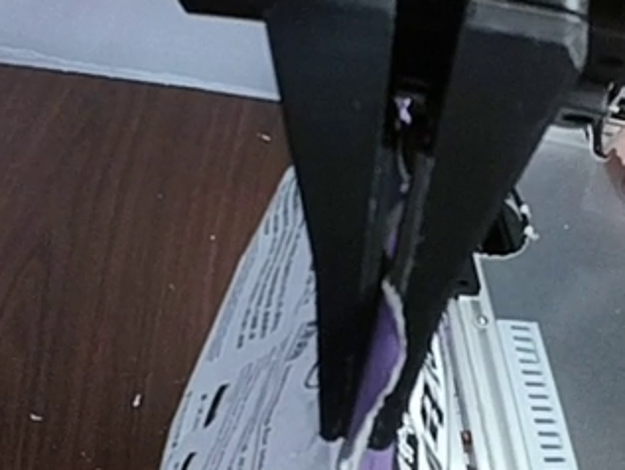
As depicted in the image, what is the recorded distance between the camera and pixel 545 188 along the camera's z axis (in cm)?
67.4

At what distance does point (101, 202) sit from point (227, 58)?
0.263 meters

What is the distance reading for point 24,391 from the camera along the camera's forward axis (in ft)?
1.334

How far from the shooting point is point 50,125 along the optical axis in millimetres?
595

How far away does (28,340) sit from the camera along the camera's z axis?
1.427ft

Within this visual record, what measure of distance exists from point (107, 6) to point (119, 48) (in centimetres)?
5.2

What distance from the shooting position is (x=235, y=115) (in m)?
0.663

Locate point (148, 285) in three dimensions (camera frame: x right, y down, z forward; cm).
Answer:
(-12.4, 3.8, 49.2)

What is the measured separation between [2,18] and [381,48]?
0.719 meters

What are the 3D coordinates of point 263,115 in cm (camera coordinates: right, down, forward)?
(-5.1, -12.1, 66.9)

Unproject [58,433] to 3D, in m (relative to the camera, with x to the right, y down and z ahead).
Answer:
(-0.164, 0.126, 0.393)

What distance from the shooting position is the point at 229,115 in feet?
2.169

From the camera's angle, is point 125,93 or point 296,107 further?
point 125,93

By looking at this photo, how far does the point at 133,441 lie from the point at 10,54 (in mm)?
496

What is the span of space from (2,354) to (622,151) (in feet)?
2.200

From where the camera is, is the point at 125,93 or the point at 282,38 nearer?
the point at 282,38

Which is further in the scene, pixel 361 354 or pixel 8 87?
pixel 8 87

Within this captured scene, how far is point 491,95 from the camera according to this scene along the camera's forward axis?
9.4 cm

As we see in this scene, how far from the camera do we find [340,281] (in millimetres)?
106

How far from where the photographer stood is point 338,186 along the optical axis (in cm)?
10.1

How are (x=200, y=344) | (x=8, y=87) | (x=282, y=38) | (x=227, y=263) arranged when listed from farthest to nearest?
1. (x=8, y=87)
2. (x=227, y=263)
3. (x=200, y=344)
4. (x=282, y=38)

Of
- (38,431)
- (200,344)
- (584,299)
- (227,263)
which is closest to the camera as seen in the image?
(38,431)

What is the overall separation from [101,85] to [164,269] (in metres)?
0.253
